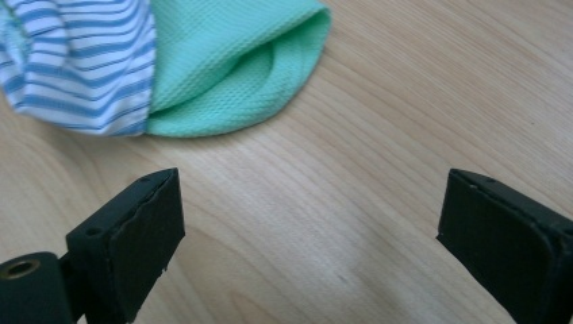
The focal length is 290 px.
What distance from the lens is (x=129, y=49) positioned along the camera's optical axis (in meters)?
0.134

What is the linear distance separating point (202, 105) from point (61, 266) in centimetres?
9.7

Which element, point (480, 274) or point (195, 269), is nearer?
point (480, 274)

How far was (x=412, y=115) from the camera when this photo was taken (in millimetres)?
150

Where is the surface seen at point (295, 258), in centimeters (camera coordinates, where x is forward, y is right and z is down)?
(11.9, 0.4, 3.9)

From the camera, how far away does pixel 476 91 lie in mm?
158

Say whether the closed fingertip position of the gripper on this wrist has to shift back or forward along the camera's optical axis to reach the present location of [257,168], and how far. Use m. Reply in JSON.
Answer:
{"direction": "forward", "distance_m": 0.022}

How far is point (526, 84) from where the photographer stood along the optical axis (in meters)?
0.161

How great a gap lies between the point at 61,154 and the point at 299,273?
11.9 cm

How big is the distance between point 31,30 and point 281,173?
0.118 meters

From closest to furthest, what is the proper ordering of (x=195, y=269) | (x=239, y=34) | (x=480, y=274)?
(x=480, y=274) < (x=195, y=269) < (x=239, y=34)

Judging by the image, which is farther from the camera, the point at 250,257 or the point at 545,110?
the point at 545,110

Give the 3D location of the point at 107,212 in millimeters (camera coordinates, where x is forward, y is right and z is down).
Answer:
(64, -39, 11)

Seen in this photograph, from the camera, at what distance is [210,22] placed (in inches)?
5.88

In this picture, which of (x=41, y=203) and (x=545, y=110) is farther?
(x=545, y=110)

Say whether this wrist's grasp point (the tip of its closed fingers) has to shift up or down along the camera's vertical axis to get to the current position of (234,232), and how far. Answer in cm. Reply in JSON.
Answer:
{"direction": "down", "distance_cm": 2.3}

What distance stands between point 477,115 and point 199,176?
0.143 m

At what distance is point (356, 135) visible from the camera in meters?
0.143

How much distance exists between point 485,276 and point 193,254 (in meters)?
0.099

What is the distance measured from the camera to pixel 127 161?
133 millimetres

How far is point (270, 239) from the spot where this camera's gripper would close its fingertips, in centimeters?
3.1

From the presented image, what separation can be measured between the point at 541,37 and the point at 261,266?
210 mm

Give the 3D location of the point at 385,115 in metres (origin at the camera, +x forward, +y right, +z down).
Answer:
(0.149, 0.051, -0.023)

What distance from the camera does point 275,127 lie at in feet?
0.469

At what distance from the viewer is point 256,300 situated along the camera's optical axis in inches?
4.44

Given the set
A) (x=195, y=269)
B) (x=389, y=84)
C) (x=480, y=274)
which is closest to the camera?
(x=480, y=274)

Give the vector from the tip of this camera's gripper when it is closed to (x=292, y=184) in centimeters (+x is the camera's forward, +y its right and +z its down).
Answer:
(1.9, -0.6, 0.4)
